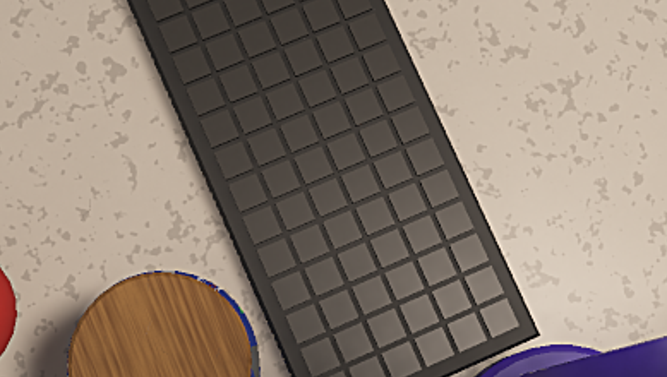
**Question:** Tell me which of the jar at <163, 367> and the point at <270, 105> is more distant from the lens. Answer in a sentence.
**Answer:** The point at <270, 105> is the farther one.

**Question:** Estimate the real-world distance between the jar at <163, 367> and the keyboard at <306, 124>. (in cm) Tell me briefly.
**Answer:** Best guess: 17.4 cm.

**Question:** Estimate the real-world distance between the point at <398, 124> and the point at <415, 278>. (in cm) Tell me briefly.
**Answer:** Around 8.4 cm.

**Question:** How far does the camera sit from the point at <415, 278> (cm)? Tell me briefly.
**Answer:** Close to 59.6 cm.

